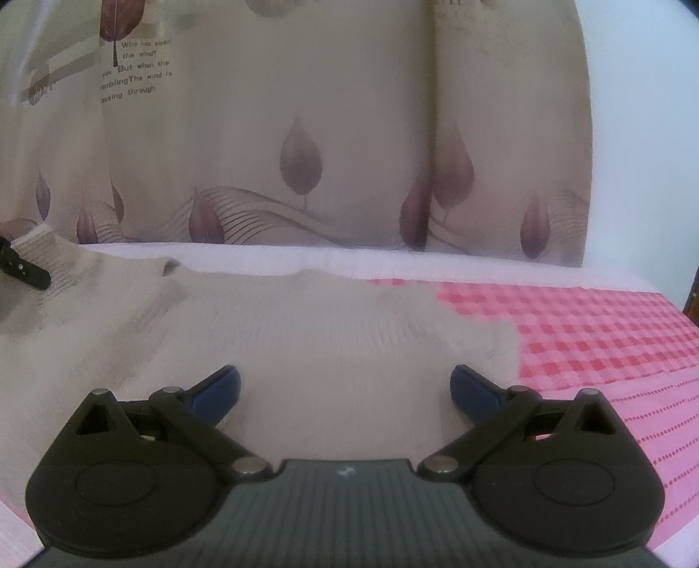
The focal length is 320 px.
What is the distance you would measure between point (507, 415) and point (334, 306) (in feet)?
0.62

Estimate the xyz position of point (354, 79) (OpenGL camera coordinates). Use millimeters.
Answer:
(8, 236, -319)

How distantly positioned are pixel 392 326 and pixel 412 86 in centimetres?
27.4

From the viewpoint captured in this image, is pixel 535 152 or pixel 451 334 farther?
pixel 535 152

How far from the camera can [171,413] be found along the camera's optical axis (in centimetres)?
7.0

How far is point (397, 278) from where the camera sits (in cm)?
32.8

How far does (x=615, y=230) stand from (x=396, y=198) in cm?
35.4

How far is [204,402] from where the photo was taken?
94mm

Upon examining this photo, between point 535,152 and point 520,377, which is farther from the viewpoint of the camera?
point 535,152

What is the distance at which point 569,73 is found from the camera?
0.887ft

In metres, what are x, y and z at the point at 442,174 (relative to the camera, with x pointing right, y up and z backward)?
(0.104, 0.124, -0.334)

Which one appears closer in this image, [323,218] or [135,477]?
[135,477]

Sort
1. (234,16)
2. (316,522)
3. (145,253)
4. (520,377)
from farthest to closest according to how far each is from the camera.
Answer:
(145,253), (234,16), (520,377), (316,522)

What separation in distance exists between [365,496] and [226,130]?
40.8cm

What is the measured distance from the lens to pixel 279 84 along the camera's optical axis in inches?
12.77

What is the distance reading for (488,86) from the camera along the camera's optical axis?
0.892 feet

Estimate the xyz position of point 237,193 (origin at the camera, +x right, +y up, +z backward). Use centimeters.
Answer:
(-14.0, 12.1, -39.0)

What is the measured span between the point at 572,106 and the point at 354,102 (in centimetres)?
27.7

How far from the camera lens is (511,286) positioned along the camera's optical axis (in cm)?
31.8

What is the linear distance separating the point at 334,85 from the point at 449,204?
0.19 m

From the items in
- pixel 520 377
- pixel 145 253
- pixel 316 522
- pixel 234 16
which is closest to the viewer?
pixel 316 522

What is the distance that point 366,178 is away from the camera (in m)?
0.38

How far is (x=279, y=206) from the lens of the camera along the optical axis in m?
0.40
